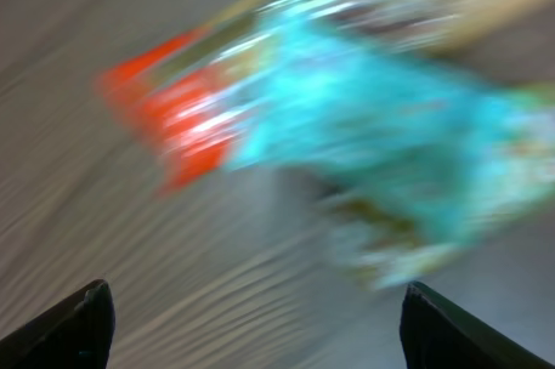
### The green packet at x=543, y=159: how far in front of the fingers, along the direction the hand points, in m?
It's 0.102m.

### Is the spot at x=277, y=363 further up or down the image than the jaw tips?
The spot at x=277, y=363 is further down in the image.

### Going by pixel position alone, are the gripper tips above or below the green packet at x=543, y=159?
In the picture, the gripper tips are below the green packet at x=543, y=159.

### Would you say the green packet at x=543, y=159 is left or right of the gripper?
Confirmed: right.

